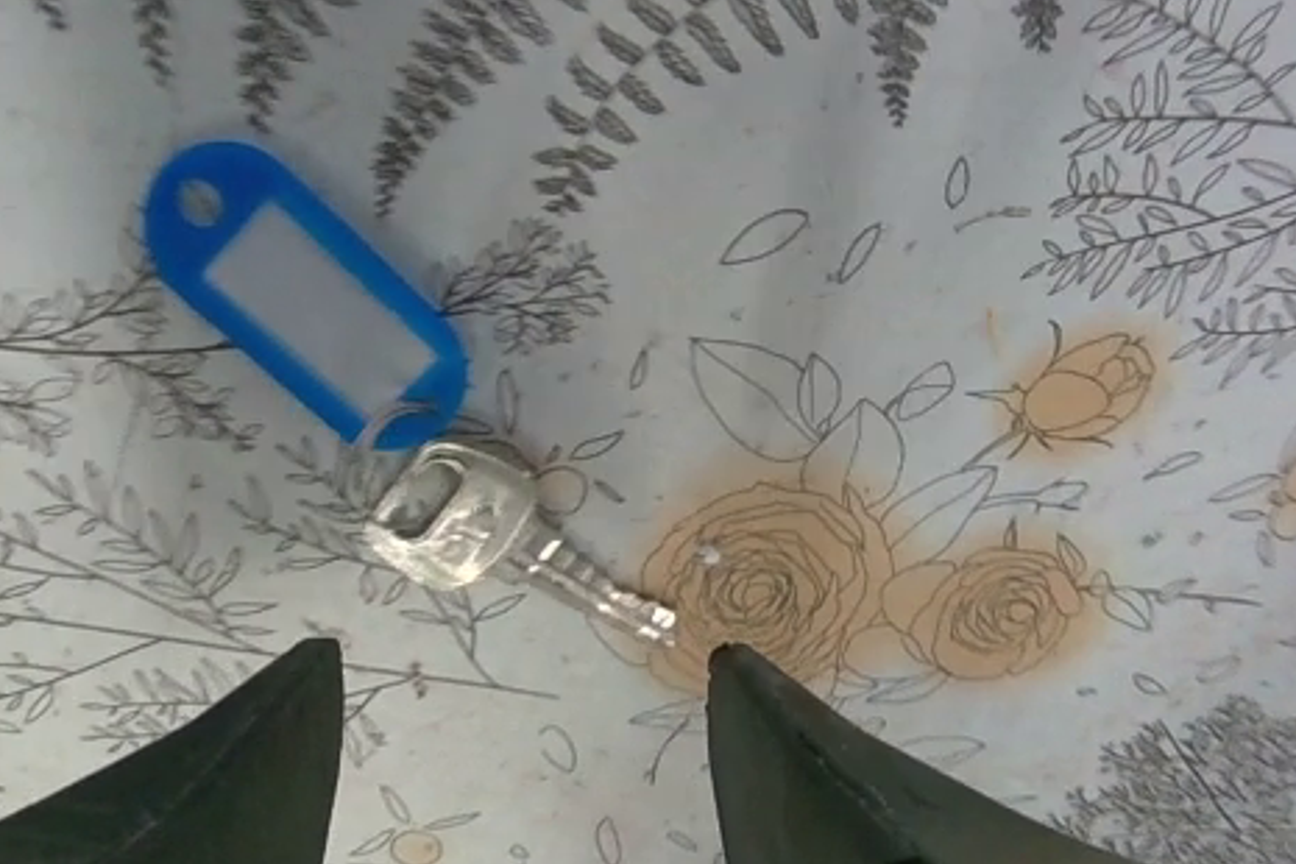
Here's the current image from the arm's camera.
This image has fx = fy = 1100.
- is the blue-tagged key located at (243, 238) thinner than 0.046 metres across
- Yes
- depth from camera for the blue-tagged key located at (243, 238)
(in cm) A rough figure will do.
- ~14 centimetres
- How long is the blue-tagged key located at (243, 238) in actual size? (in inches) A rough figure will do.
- ~2 inches
